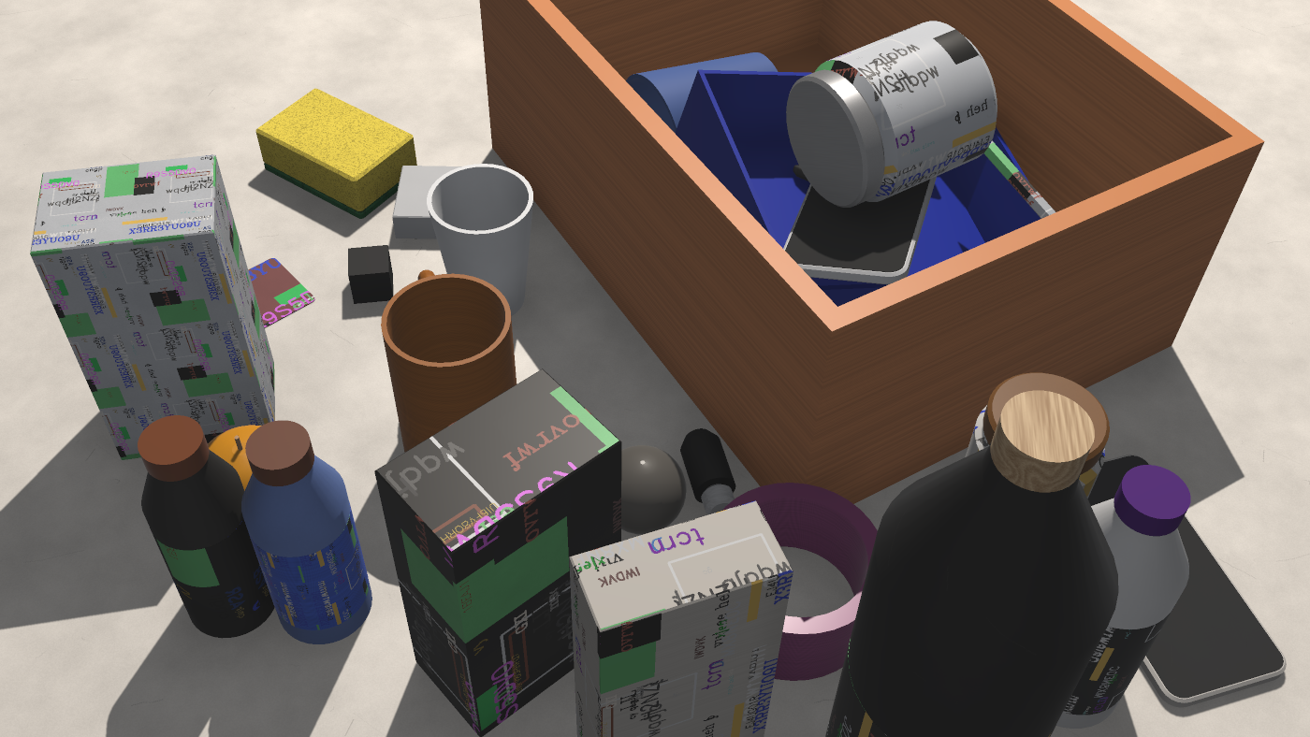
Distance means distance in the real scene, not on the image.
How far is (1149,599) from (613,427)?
0.338 metres

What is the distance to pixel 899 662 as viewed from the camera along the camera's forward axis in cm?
49.4

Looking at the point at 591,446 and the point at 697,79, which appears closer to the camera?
the point at 591,446

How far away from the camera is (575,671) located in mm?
618

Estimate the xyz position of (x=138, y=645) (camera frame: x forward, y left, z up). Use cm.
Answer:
(72.3, 27.7, -14.9)

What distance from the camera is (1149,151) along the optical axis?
2.702 feet

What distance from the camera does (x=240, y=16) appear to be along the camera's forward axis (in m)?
1.113

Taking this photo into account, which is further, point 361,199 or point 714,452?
point 361,199

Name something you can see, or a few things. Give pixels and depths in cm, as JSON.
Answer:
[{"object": "jar", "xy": [892, 114], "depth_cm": 73.9}, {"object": "bottle", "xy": [304, 536], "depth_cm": 65.4}]

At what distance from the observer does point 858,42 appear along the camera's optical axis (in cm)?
104.8

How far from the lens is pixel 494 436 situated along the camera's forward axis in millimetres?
608

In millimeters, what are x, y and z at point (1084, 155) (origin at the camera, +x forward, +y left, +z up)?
(875, -278, 138)

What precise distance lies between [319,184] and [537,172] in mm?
156

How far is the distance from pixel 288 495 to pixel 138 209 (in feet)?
0.594

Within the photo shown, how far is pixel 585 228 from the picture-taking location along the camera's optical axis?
89.9 centimetres

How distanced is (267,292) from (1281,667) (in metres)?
0.655

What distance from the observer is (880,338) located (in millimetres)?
683
